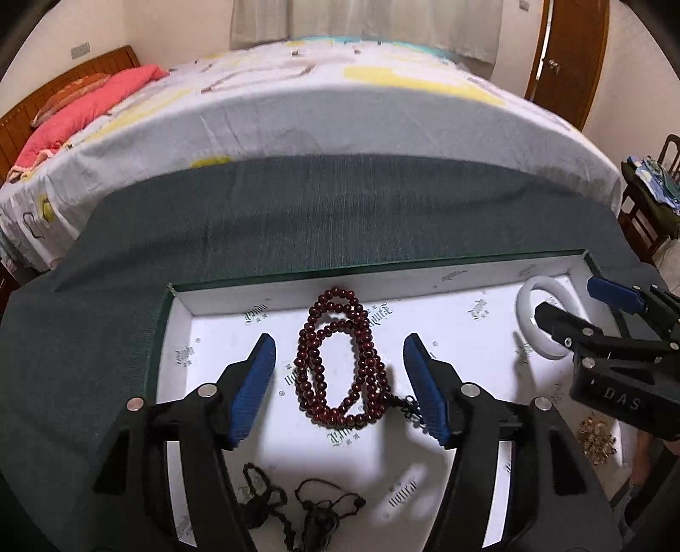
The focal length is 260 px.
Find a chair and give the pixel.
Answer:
(650, 200)

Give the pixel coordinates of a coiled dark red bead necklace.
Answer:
[340, 361]

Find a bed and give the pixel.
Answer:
[323, 98]

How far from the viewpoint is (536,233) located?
0.759 feet

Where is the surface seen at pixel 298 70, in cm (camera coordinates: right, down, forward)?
(-8.0, -38.6, 38.1)

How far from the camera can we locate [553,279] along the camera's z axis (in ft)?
0.548

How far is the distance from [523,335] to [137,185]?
49.7 cm

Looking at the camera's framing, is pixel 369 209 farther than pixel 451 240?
Yes

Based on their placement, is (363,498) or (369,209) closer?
(363,498)

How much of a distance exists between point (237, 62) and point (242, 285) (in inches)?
36.27

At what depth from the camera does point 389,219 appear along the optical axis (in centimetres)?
23.3

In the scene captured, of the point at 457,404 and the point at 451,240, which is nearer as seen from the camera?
the point at 457,404

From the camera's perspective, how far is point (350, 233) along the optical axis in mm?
220

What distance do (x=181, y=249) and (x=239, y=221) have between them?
0.061 m

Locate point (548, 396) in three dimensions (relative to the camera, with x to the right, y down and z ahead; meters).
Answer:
(0.142, 0.084, 0.121)

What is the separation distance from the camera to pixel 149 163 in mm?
310

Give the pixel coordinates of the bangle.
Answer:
(525, 311)

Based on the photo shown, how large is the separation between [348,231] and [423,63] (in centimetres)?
67.0

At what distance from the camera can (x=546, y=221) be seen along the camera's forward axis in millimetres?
246

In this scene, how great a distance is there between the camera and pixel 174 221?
0.231 metres

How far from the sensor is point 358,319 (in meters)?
0.146
